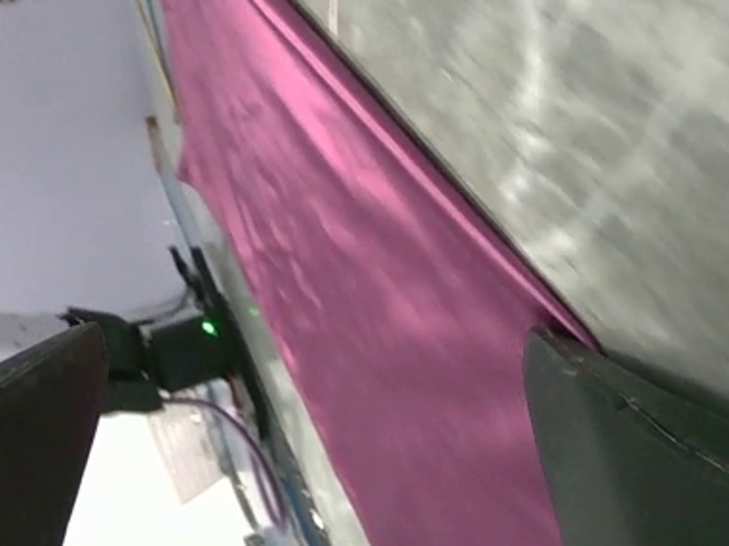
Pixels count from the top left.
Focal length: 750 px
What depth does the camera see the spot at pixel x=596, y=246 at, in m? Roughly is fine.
That's 0.13m.
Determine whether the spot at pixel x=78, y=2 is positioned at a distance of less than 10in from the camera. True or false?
False
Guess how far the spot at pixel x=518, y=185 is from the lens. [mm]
144mm or so.
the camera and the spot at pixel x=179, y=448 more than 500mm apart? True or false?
True
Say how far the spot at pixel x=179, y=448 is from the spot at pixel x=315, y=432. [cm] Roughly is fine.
I get 84cm.
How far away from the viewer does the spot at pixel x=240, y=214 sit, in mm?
About 437mm.
